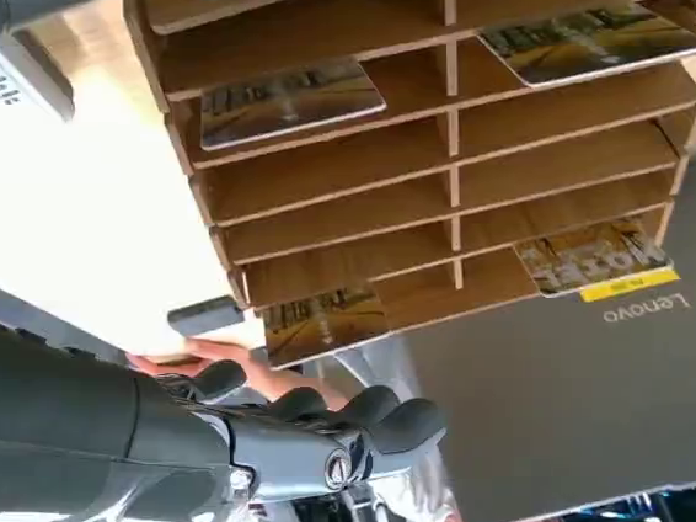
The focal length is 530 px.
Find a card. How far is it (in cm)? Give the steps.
Position in the image: (606, 252)
Endpoints: (529, 272), (652, 241)
Size in pixels = √((652 − 529)² + (272 − 241)²) = 127 px
Real size ≈ 5.3 cm
Distance from the camera = focal length × real size ÷ size in pixels = 530 × 5.3 ÷ 127 = 22.1 cm
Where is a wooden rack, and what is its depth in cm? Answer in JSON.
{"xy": [394, 197], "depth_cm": 22.9}
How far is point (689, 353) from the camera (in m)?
0.364
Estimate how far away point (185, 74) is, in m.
0.178
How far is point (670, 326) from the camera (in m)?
0.380
